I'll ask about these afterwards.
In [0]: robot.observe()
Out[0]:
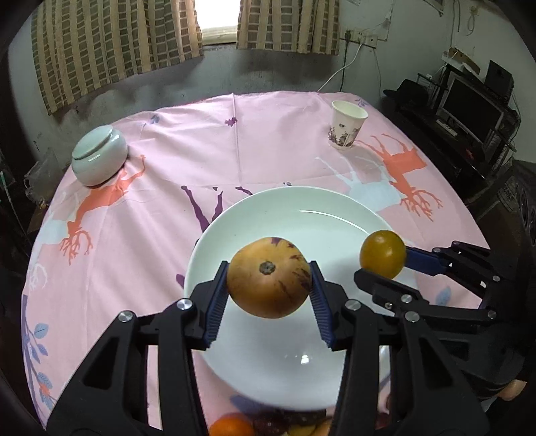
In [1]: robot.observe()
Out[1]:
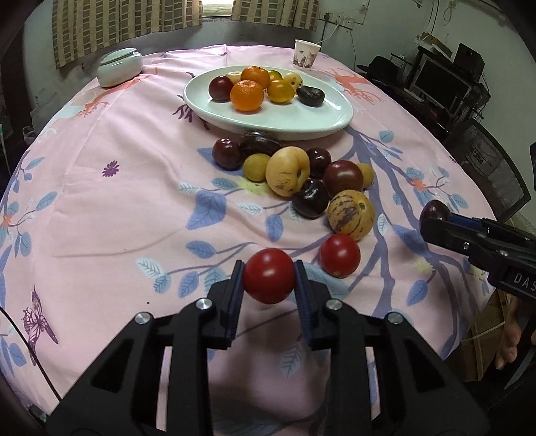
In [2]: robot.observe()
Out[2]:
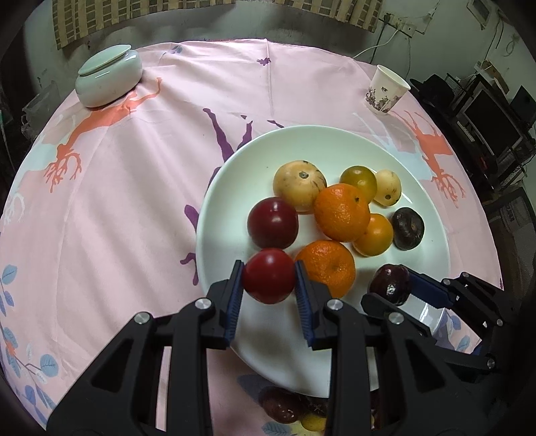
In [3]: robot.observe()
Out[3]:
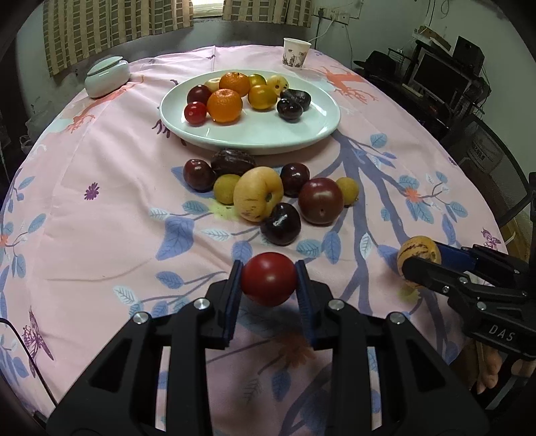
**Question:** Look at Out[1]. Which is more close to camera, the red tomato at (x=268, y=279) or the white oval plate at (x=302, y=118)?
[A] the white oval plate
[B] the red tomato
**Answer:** B

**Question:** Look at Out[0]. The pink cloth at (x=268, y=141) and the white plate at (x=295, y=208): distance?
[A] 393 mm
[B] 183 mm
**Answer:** B

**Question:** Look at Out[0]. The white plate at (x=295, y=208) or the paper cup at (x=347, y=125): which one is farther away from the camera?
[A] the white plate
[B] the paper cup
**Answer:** B

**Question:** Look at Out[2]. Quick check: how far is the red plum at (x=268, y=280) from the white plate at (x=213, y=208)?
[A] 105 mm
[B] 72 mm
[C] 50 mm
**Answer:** B

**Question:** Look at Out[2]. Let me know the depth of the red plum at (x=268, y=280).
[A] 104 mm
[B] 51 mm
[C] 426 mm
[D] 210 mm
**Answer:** A

